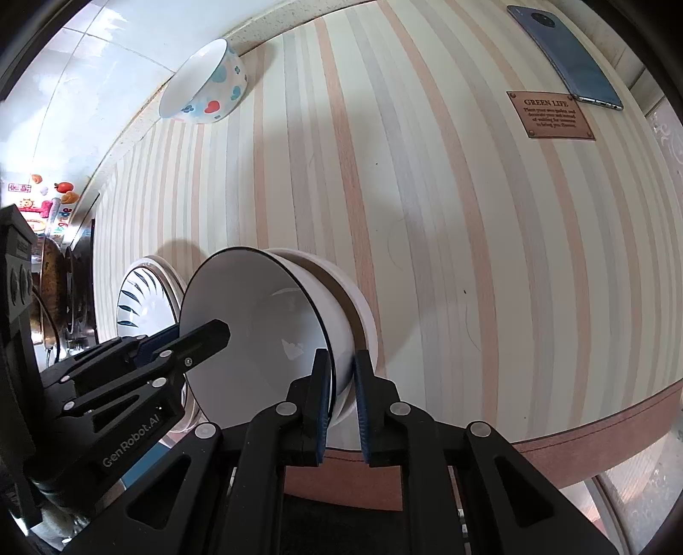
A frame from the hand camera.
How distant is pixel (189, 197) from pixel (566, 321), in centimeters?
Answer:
38.5cm.
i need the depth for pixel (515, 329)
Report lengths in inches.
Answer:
6.0in.
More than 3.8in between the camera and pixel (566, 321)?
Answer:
Yep.
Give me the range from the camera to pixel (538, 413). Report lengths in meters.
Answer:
0.142m.
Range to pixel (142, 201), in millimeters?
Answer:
309mm.
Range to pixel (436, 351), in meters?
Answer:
0.173m.
